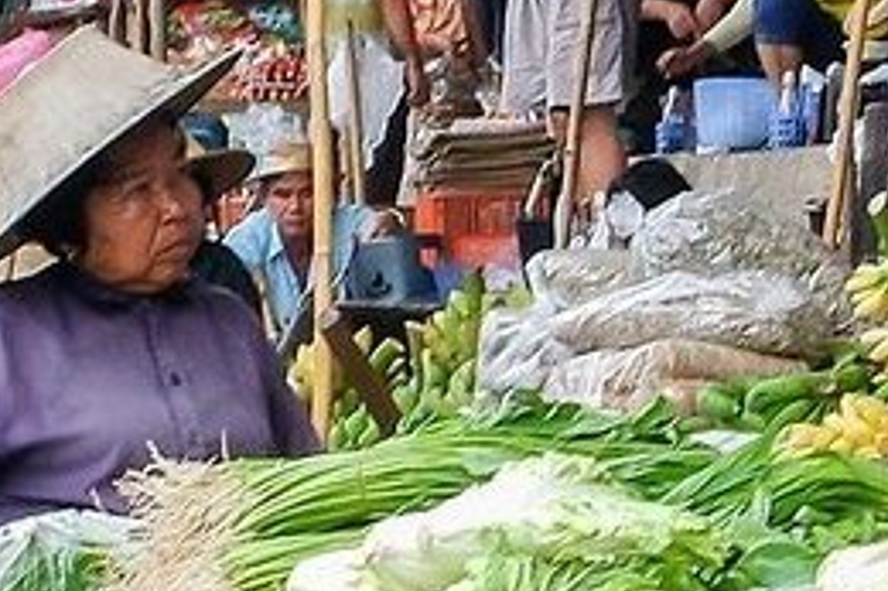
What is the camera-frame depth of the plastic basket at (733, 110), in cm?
1254.7
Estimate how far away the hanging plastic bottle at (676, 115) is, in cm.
1305.5
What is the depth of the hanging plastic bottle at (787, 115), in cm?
1228.9
